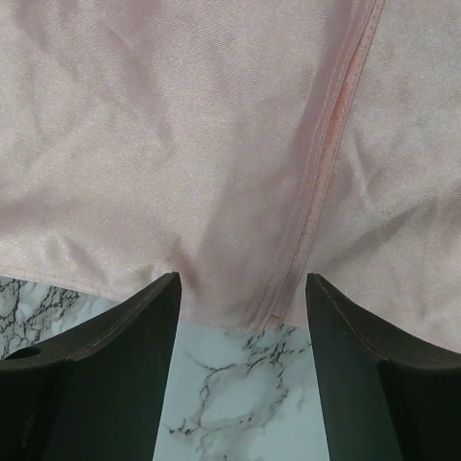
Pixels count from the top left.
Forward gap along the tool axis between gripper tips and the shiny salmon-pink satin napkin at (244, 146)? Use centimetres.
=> 5.4 cm.
